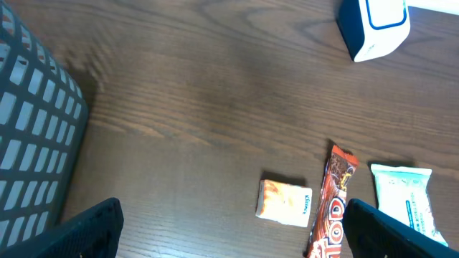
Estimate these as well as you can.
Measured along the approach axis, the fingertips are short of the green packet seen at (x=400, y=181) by 0.214 m.
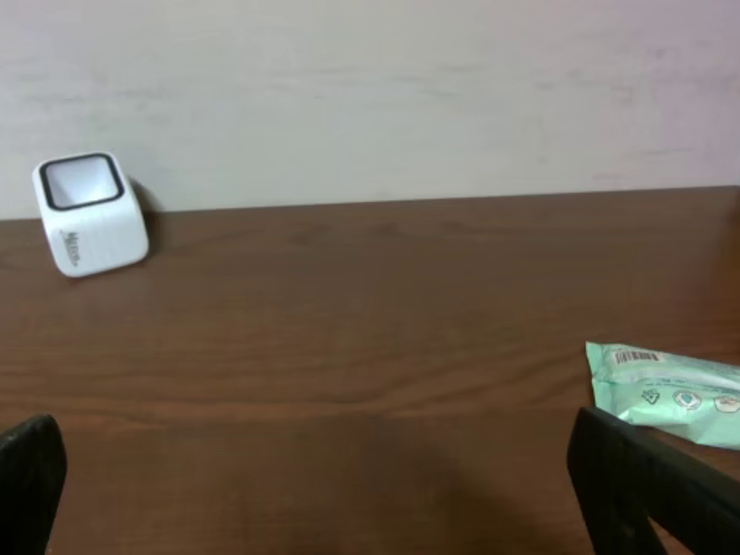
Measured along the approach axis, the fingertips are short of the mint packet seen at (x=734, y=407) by 0.157 m.
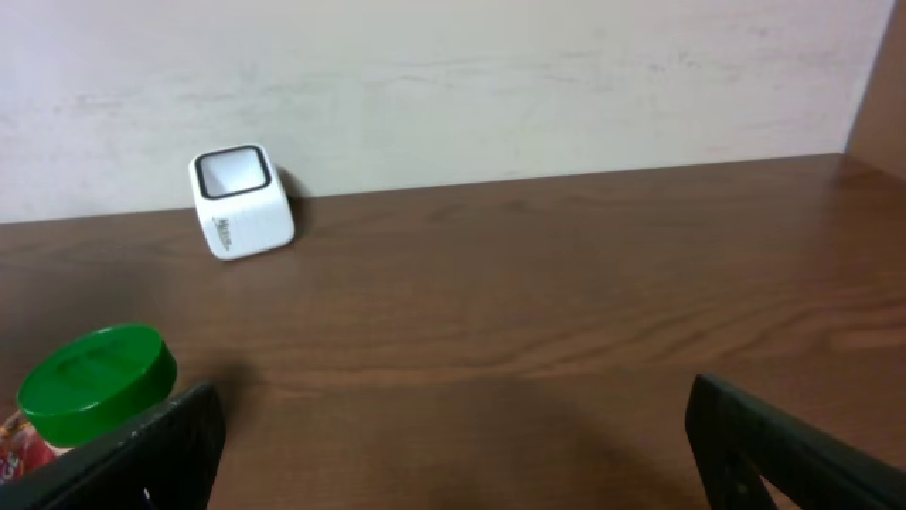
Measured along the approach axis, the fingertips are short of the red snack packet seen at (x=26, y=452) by 0.123 m.
